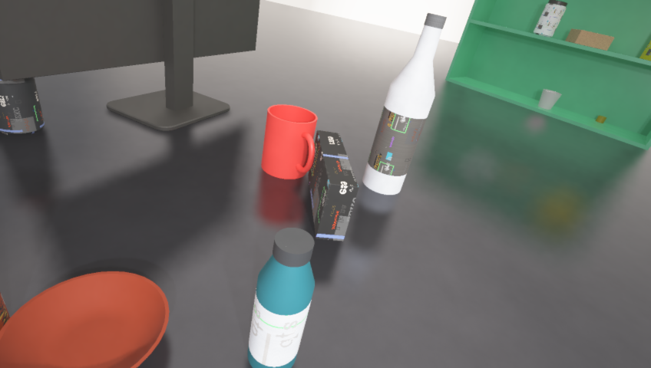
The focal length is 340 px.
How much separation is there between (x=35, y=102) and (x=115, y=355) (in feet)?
1.581

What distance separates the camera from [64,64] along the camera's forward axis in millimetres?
526

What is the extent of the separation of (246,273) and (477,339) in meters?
0.275

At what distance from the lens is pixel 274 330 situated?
27.2cm

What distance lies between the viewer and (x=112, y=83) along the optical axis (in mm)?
827

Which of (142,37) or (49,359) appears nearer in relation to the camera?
(49,359)

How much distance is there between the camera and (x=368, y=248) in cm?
48.6

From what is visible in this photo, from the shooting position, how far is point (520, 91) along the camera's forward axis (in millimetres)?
1811

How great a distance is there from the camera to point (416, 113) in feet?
1.806

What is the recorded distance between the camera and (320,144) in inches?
21.06

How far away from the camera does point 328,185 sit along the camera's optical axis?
435mm

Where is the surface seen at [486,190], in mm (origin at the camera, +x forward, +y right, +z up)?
(731, 345, -14)

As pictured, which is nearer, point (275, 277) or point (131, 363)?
point (275, 277)

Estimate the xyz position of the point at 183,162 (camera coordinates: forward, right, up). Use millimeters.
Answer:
(584, -244, 38)

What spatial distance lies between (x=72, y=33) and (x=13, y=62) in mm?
93

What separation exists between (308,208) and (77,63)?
43.7 cm

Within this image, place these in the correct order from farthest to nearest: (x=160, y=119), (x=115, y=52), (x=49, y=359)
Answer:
(x=160, y=119) > (x=115, y=52) > (x=49, y=359)
